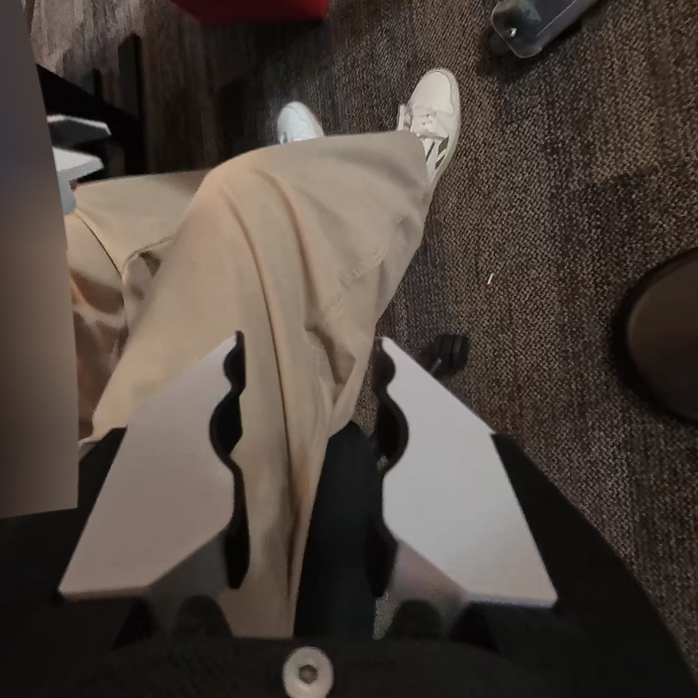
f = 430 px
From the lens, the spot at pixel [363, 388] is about 88.4 cm away.
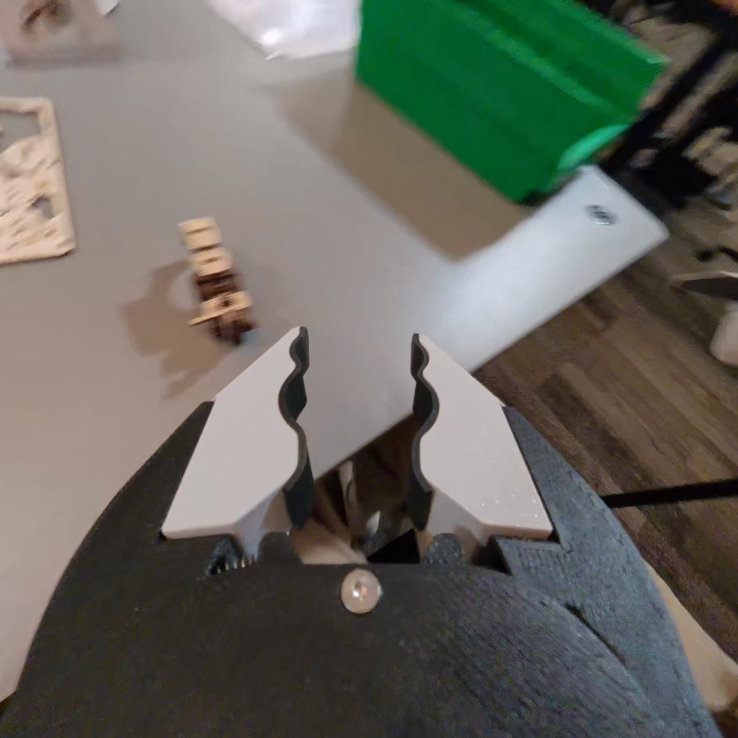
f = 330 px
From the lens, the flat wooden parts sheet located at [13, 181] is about 22.8 cm away.
